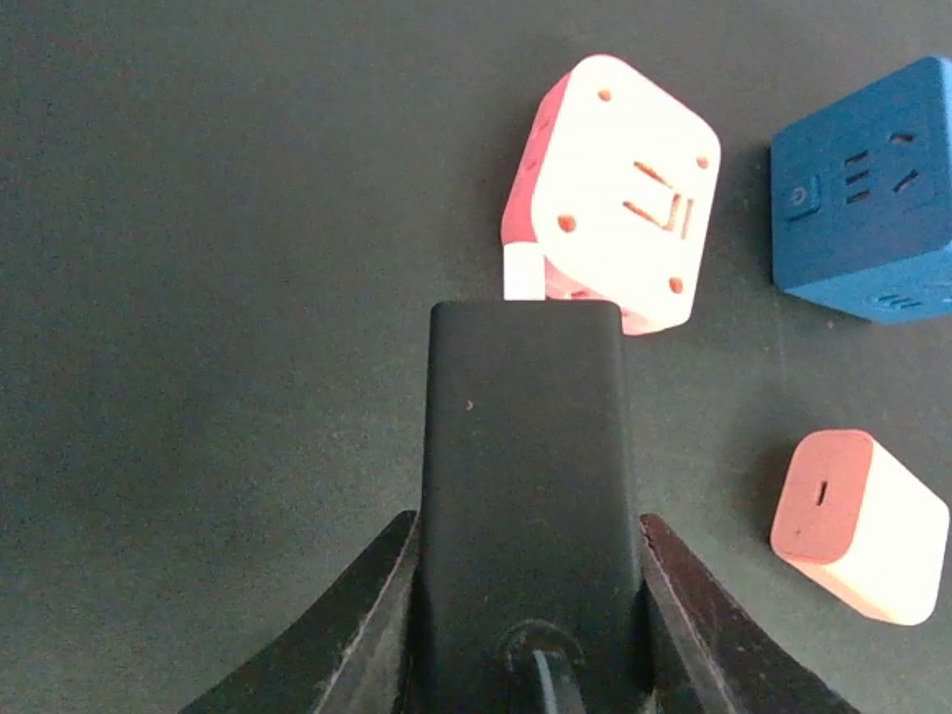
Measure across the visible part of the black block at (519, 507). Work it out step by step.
Actual size ≈ 2.6 cm
Opposite edges: (421, 507), (632, 507)
Size in pixels = 632 − 421 = 211 px
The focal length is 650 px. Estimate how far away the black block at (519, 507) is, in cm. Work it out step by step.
Depth = focal length × actual size ÷ size in pixels = 650 × 2.6 ÷ 211 = 8.0 cm
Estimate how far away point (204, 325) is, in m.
0.127
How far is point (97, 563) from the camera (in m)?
0.112
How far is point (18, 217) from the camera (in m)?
0.115
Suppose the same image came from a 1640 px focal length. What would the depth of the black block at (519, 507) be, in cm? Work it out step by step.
Depth = focal length × actual size ÷ size in pixels = 1640 × 2.6 ÷ 211 = 20.2 cm
